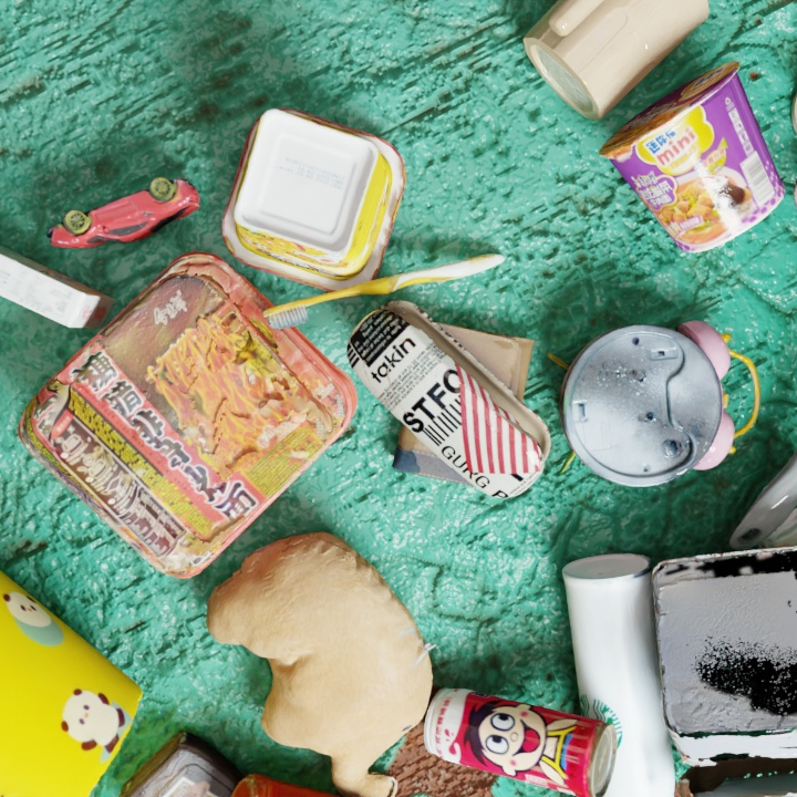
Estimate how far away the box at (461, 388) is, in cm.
71.9
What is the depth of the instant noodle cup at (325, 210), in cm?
68.3
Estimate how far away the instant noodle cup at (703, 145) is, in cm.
72.1
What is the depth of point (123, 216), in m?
0.694
